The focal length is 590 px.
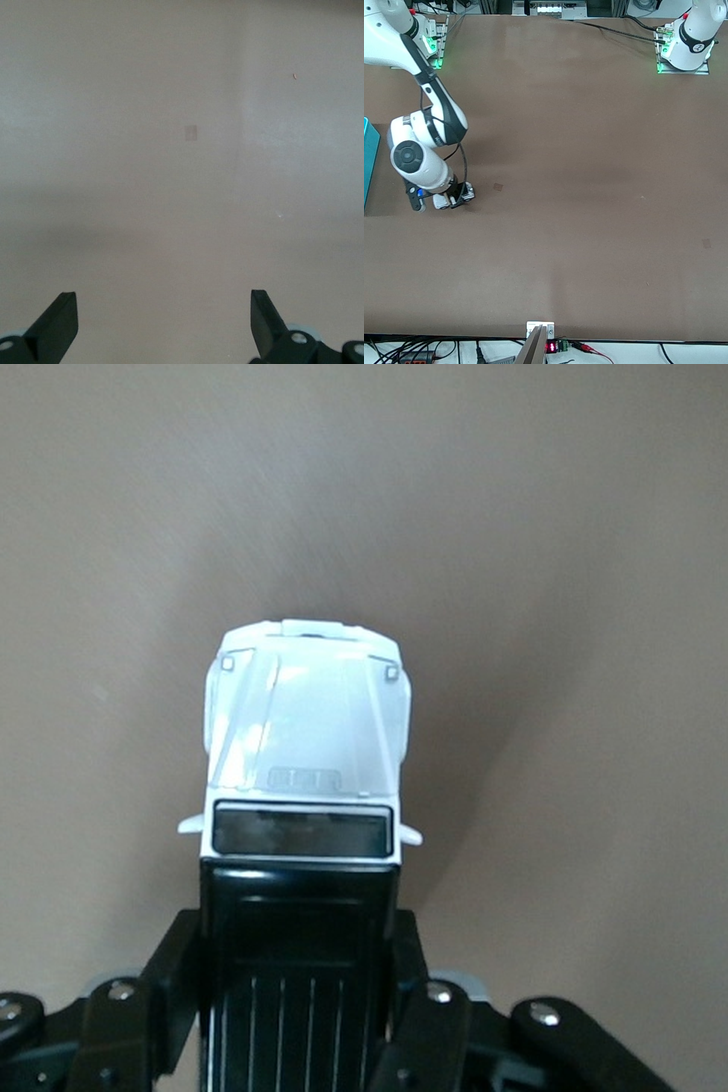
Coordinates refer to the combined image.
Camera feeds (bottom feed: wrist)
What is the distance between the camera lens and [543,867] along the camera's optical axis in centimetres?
20.1

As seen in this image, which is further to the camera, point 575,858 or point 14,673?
point 575,858

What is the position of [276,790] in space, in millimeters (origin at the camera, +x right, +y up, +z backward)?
(-20, -14, -133)

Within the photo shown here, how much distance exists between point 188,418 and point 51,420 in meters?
0.039

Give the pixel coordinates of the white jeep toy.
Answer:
(305, 759)

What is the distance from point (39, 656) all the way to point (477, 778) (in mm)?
143

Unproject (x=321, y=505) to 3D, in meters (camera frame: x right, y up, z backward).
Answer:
(-0.013, 0.066, -0.175)

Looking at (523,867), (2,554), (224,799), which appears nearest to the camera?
(224,799)

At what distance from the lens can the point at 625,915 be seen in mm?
206

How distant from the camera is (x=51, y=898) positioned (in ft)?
0.619

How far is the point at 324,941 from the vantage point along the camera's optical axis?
0.129 metres

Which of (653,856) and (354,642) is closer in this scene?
(354,642)

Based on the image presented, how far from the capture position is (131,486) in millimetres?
169

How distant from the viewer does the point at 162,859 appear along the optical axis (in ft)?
0.621

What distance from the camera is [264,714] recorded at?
13.4 cm

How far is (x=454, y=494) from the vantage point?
0.177m

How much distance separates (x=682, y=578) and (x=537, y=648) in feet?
0.164

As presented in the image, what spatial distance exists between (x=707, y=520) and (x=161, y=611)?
17.0 cm
